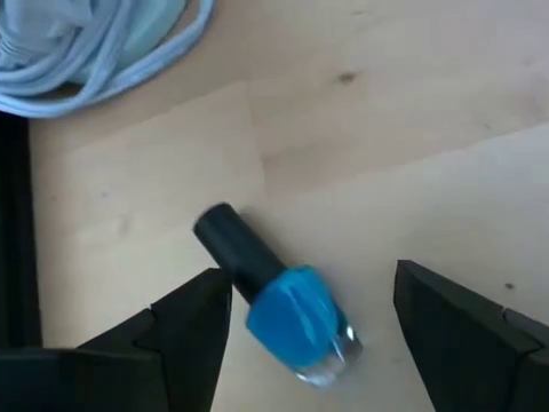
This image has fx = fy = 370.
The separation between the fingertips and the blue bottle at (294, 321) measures 1.9cm.
